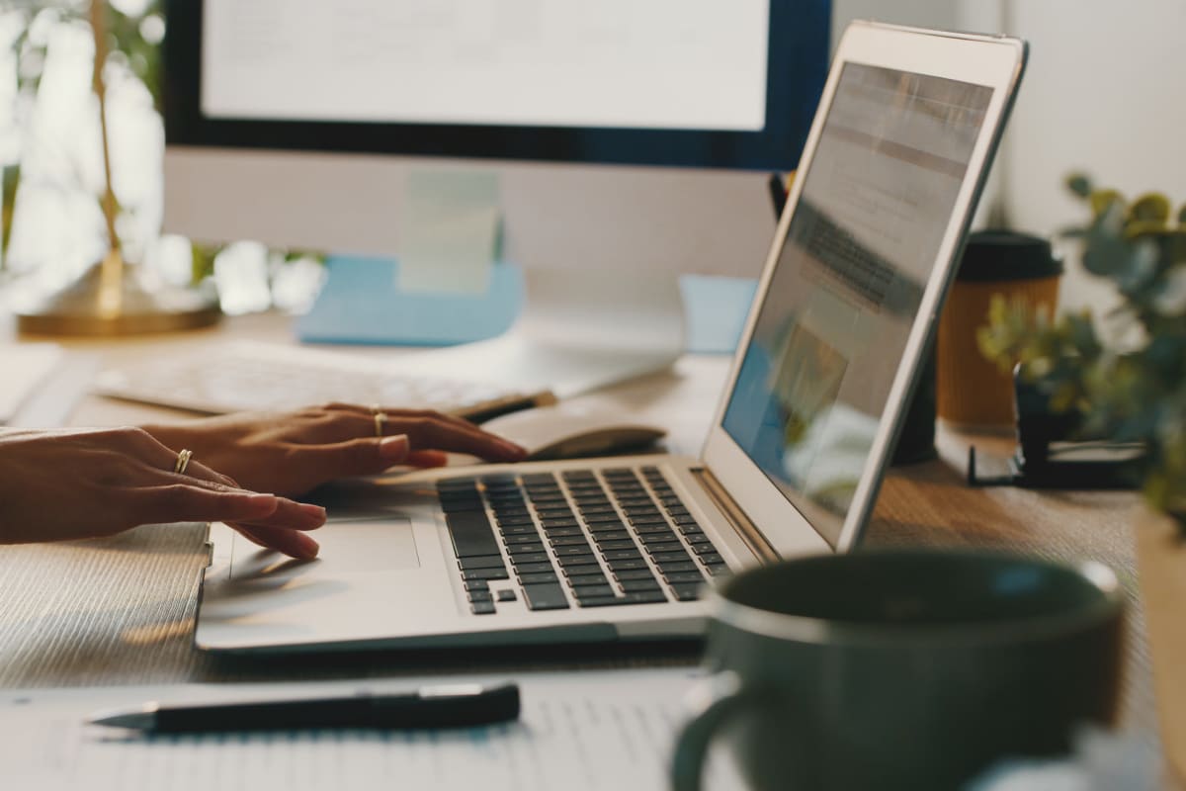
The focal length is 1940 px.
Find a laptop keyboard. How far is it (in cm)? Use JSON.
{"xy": [576, 540], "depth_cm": 73.8}
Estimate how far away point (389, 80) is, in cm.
110.0
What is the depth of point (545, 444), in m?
0.897
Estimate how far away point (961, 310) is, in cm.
95.0
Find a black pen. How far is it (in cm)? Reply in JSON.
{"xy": [331, 713], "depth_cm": 60.0}
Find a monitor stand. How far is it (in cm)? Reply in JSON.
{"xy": [575, 332], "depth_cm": 119.5}
